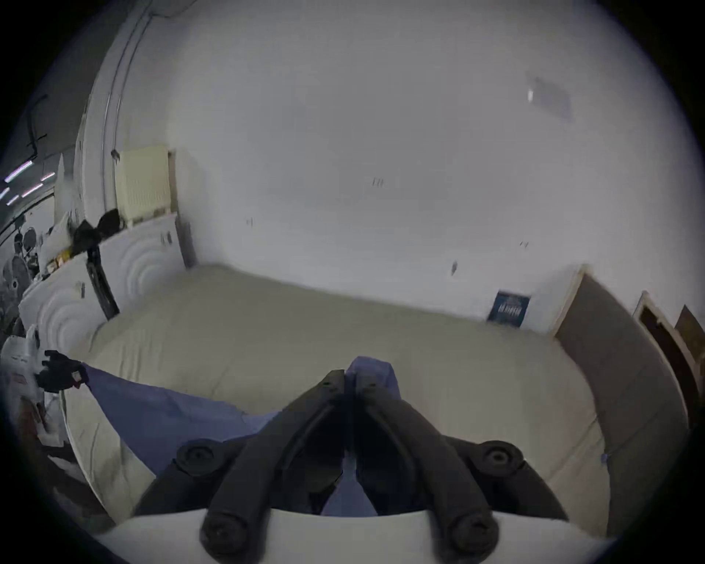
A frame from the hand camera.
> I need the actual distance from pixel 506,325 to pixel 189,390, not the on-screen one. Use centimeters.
That's roughly 116.5 cm.
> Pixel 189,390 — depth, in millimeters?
Maybe 398 mm.
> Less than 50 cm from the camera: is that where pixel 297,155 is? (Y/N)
N.
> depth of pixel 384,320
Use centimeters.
Its depth is about 76.3 cm.
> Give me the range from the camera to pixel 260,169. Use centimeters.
It's 81.6 cm away.
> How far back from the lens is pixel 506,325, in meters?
About 0.740 m from the camera.
